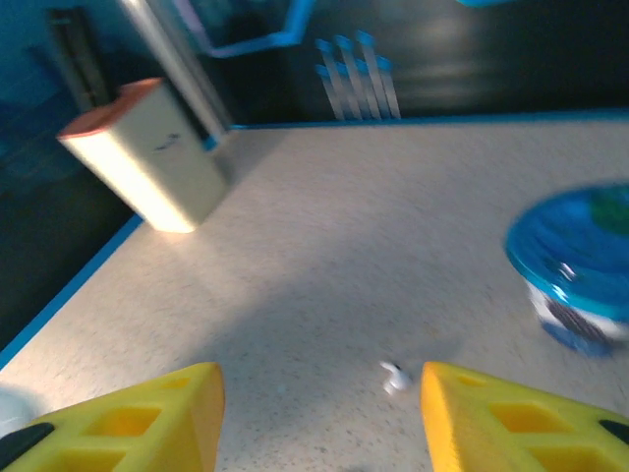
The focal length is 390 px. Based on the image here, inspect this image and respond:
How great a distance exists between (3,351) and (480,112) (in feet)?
2.712

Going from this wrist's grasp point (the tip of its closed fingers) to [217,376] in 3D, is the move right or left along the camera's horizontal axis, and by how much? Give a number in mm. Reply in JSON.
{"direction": "left", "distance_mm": 24}

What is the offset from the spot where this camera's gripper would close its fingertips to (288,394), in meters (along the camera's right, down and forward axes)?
(-0.027, 0.112, 0.271)

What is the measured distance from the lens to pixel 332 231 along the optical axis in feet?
1.618

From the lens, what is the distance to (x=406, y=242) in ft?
1.420

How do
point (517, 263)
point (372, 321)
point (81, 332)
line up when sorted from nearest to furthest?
point (517, 263) → point (372, 321) → point (81, 332)

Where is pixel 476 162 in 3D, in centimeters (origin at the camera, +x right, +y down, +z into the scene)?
(19.9, -9.6, 47.6)

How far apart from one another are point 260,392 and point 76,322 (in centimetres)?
37.2

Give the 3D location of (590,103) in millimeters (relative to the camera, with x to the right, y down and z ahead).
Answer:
(336, -167, 467)

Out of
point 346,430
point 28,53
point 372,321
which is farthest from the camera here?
point 28,53

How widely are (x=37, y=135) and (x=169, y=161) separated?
0.251 metres

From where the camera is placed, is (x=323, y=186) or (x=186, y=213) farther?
(x=186, y=213)

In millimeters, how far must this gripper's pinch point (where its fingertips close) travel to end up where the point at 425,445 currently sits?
247

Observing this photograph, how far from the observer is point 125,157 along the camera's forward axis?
0.516 m

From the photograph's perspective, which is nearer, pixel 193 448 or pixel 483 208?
pixel 193 448

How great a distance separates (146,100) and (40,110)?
23.9cm

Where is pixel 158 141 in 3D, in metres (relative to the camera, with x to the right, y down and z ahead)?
(-0.223, -0.140, 0.544)

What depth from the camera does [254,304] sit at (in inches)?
18.14

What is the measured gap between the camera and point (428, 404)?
8.8 centimetres

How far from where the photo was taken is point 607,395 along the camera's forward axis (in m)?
0.268

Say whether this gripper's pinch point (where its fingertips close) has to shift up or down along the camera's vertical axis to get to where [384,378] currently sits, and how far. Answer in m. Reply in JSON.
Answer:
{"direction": "down", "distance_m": 0.088}

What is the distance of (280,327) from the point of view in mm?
421

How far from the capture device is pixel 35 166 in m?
0.624

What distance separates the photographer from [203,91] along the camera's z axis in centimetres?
80.9

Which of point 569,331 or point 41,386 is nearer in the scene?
point 569,331

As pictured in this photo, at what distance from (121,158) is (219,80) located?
352 millimetres

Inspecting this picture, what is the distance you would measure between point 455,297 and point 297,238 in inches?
8.74
